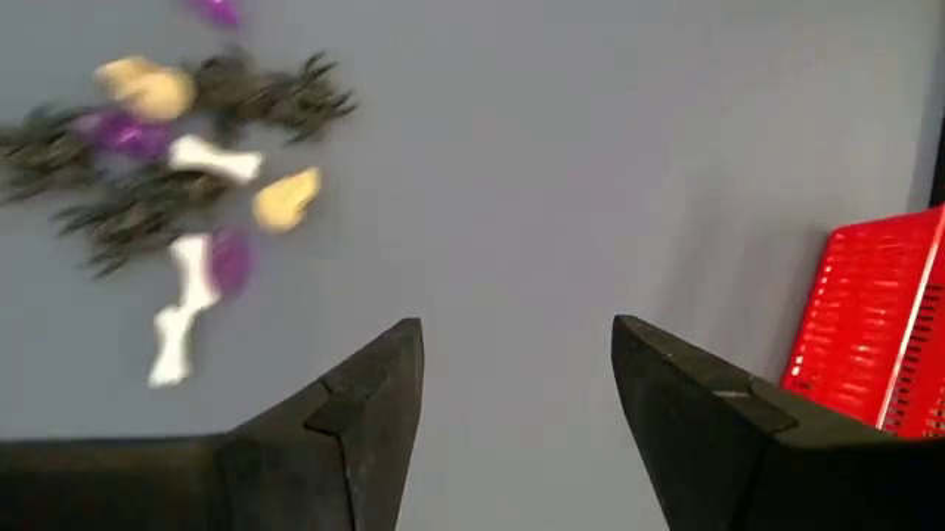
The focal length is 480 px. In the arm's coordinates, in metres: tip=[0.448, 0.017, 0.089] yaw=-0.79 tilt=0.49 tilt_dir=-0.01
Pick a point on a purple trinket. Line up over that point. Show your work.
Purple trinket: at (231, 251)
Going straight down, the gripper lands at: (420, 305)
Gap right in the picture ≈ -0.069 m
Gap up in the picture ≈ 0.022 m
Picture right, in the arm's axes = (cos(yaw), sin(yaw)) = (cos(-0.79), sin(-0.79)) = (0.704, -0.710)
Picture up, in the arm's axes = (-sin(yaw), cos(yaw)) = (0.710, 0.704)
Move = gap right × picture right + gap up × picture up = -0.069 × (0.704, -0.710) + 0.022 × (0.710, 0.704) = (-0.033, 0.064) m
Goal = tip + move = (0.448, 0.017) + (-0.033, 0.064) = (0.415, 0.081) m
Length of the move = √((-0.033)² + 0.064²) = 0.072 m
Lined up before moving (within 0.02 m)? 0.072 ≥ 0.02, so no
